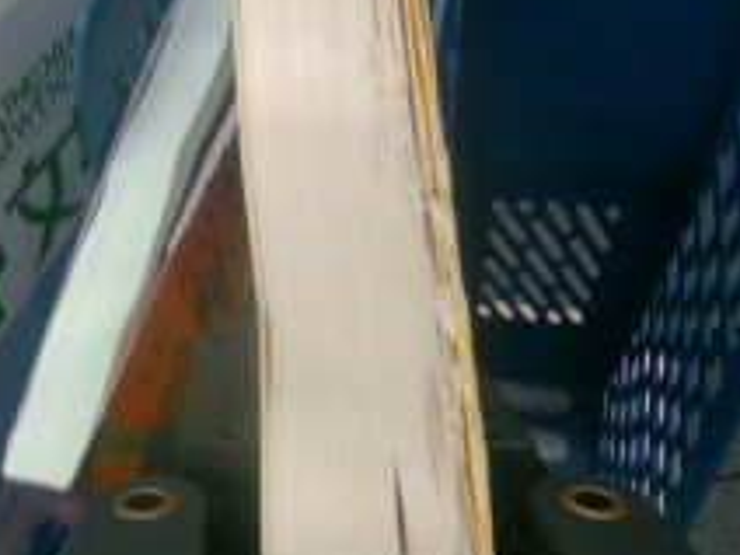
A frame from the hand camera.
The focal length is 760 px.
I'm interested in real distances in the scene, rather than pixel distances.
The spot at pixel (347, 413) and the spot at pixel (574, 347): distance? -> 334 mm
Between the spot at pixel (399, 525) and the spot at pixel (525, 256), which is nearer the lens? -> The spot at pixel (399, 525), it seems.
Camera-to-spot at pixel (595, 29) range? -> It's 246 mm away.
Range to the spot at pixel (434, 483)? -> That's 71 mm.
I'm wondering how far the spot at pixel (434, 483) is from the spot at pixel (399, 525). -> Around 5 mm, point to point.
